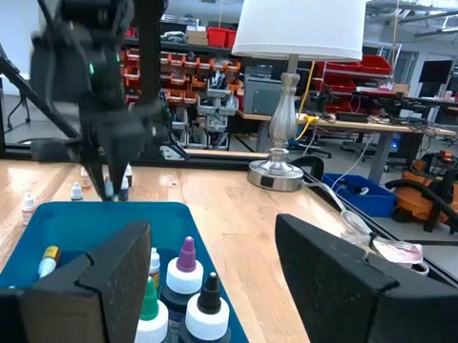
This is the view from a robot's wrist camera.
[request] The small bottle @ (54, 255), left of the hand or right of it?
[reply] Left
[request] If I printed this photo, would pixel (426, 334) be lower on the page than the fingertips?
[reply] Yes
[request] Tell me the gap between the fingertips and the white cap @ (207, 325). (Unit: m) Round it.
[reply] 0.11 meters
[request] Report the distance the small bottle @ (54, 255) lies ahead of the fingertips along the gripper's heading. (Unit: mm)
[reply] 207 millimeters
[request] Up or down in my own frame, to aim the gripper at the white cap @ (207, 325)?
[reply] Down
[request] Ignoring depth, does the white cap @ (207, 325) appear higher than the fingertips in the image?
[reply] No
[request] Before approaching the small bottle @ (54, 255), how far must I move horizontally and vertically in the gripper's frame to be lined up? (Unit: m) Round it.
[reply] 0.16 meters to the left, then 0.16 meters down
